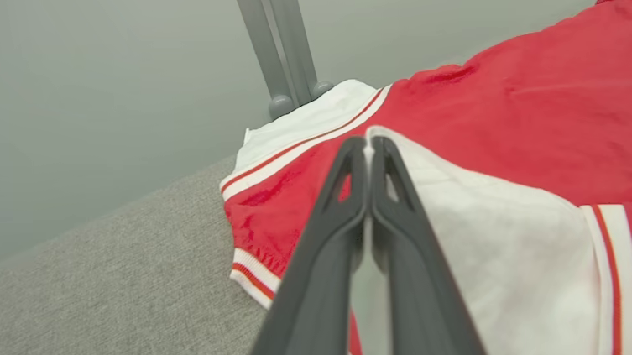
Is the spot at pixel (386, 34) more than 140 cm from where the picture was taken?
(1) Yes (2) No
(2) No
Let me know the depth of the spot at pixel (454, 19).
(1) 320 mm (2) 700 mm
(2) 700 mm
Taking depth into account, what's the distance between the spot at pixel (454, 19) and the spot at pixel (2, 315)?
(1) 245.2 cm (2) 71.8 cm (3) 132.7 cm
(2) 71.8 cm
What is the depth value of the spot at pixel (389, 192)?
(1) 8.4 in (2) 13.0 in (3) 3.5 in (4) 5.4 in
(3) 3.5 in
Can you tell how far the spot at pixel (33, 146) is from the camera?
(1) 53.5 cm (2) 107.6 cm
(1) 53.5 cm
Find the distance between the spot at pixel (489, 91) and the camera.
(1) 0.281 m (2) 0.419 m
(1) 0.281 m
